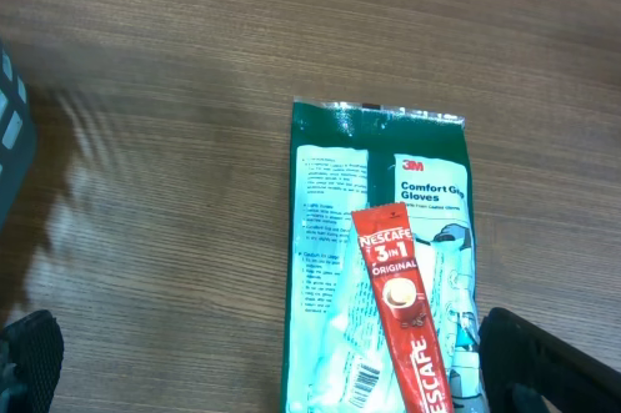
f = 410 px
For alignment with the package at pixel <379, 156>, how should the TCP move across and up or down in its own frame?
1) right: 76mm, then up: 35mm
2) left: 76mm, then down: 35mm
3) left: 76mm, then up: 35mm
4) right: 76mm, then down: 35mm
4
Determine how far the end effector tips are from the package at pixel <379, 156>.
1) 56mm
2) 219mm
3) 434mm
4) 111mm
2
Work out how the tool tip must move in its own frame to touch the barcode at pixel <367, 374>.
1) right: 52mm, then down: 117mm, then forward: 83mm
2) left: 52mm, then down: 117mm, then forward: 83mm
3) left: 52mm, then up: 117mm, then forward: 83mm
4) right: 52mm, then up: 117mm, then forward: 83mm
1
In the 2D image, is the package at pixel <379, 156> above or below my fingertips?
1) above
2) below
1
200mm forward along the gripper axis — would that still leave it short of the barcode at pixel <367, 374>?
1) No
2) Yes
1
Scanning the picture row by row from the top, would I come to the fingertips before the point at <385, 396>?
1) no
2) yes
2
